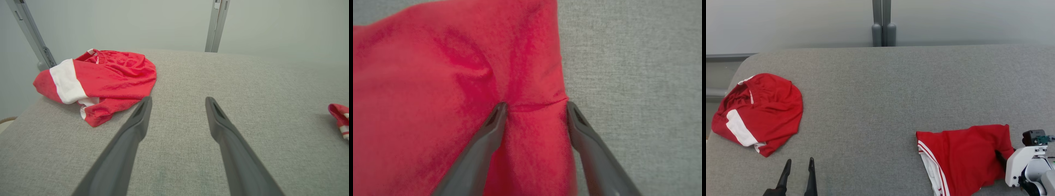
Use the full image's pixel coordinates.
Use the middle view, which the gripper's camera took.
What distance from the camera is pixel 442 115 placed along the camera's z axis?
0.340 ft

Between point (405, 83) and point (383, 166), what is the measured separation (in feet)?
0.192

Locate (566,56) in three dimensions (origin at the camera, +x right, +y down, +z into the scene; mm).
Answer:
(28, -30, 106)

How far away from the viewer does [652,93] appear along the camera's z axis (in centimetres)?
10.0

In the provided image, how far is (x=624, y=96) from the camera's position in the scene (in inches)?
3.95

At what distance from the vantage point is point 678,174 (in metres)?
0.092

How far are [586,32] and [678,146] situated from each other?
0.101 metres

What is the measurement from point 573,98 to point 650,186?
0.243ft

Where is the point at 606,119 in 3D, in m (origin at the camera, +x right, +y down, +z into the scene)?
(0.053, 0.015, 0.099)

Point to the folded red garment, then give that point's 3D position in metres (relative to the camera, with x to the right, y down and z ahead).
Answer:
[427,91], at (-0.070, -0.005, 0.104)

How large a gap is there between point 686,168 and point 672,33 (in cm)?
9.6

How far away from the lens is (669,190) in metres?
0.091

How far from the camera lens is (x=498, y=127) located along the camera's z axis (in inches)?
3.42

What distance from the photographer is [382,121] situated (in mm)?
104

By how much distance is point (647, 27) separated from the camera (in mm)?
108
